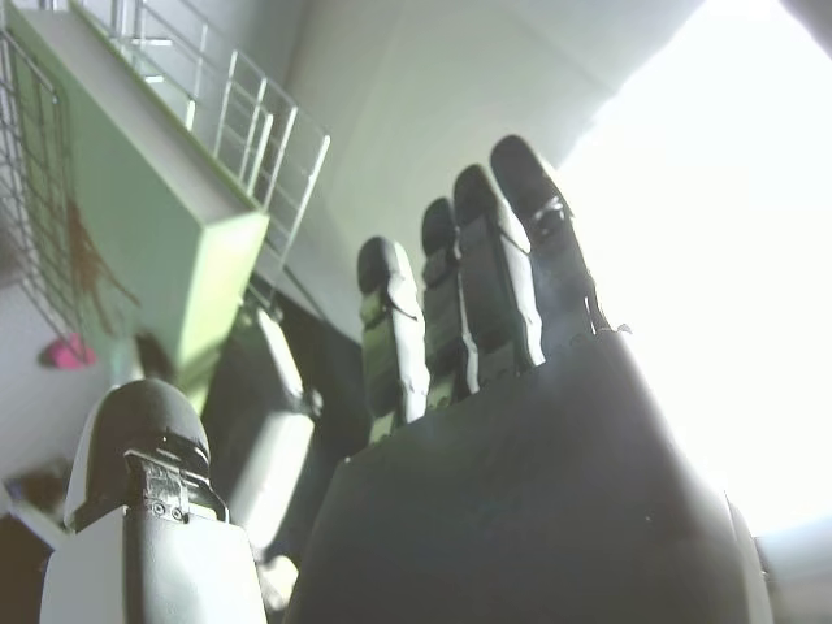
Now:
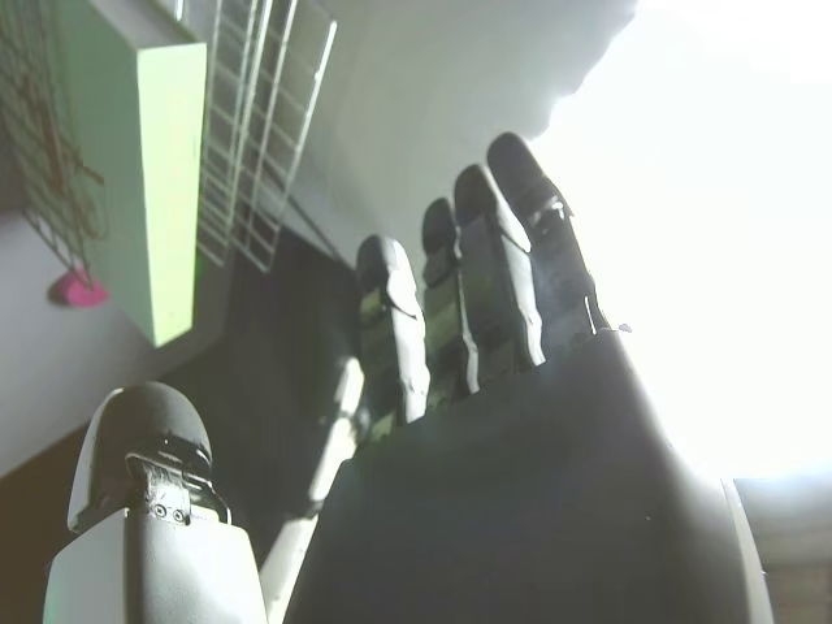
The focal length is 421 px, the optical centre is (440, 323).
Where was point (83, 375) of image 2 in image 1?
[66, 434]
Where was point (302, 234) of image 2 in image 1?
[295, 299]
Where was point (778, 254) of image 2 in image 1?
[745, 329]
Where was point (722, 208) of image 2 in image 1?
[690, 287]
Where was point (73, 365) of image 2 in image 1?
[56, 425]
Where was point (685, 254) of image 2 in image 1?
[658, 327]
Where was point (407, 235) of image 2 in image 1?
hidden
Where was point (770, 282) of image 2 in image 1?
[739, 355]
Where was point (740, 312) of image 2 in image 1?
[713, 382]
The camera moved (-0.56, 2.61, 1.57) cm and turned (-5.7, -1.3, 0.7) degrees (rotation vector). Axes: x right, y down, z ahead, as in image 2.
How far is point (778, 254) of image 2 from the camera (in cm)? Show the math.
Match in image 1: (745, 329)
Lens distortion: small
With the camera's turn undone = (745, 329) rotated by (5.7, 1.3, -0.7) degrees = (761, 283)
Shift in y = 283 - 254 = 29 px
Pixels from centre = 283 - 323 = -40 px
Depth = (focal length * move down - pixels from centre * move ahead) / shift = (421 * 2.61 - (-40) * 1.57) / 29 = (1098.81 - (-62.8)) / 29 = 1161.61 / 29 = 40.1 cm
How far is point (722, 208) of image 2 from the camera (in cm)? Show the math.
Match in image 1: (690, 287)
Lens distortion: small
With the camera's turn undone = (690, 287) rotated by (5.7, 1.3, -0.7) degrees = (706, 240)
Shift in y = 240 - 208 = 32 px
Pixels from centre = 240 - 323 = -83 px
Depth = (focal length * move down - pixels from centre * move ahead) / shift = (421 * 2.61 - (-83) * 1.57) / 32 = (1098.81 - (-130.31)) / 32 = 1229.12 / 32 = 38.4 cm
